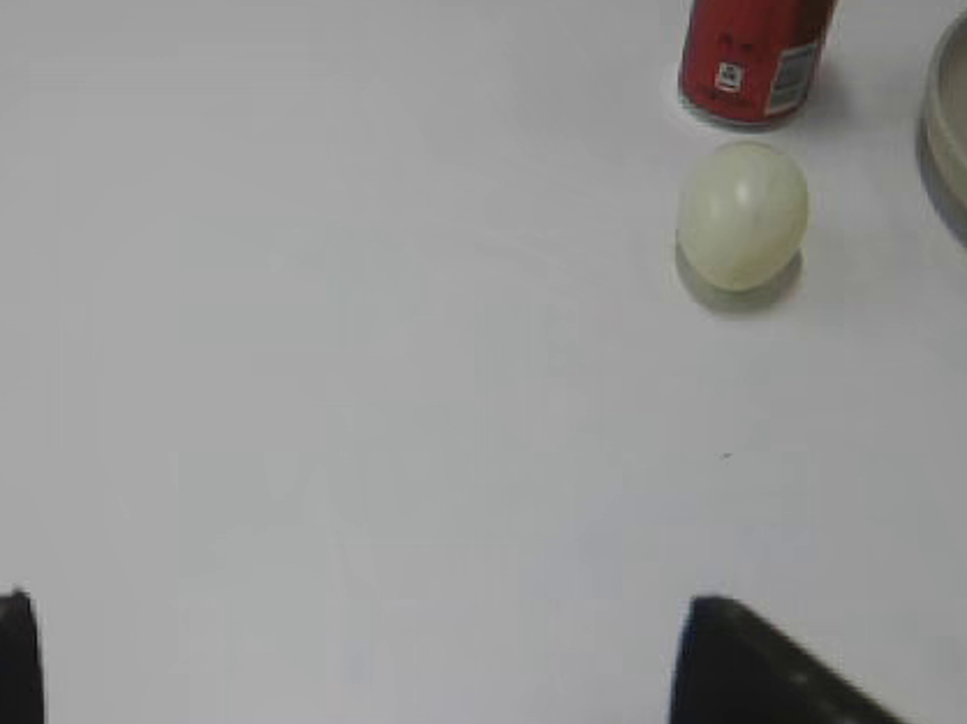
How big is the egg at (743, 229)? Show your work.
True span ≈ 5.2 cm
Edge pixels: (743, 144), (743, 290)
Span in pixels = 290 - 144 = 146 px
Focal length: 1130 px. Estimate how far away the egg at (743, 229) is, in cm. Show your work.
Depth = focal length · true span / span in pixels = 1130 · 5.2 / 146 = 40.2 cm
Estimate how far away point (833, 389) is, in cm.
39.1
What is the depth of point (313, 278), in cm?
44.5
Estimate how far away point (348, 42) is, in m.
0.533
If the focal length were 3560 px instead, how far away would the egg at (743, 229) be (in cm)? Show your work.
Depth = focal length · true span / span in pixels = 3560 · 5.2 / 146 = 126.8 cm
